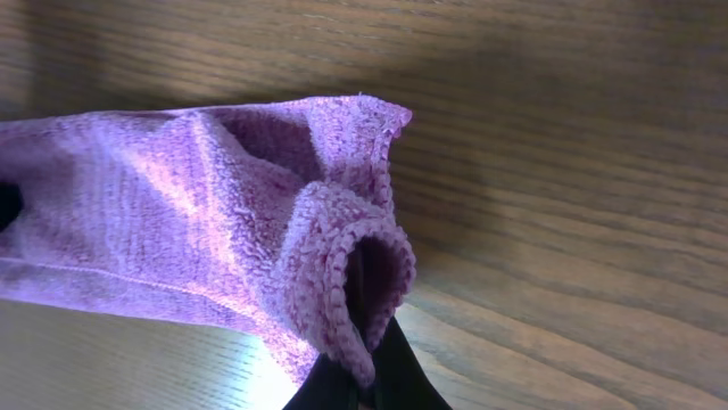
| front-most of the point at [621, 210], the point at [81, 39] | the point at [621, 210] |
| distance camera to the point at [165, 87] | 19.2 centimeters |
| larger camera distance the point at [137, 379] or the point at [596, 248] | the point at [137, 379] |
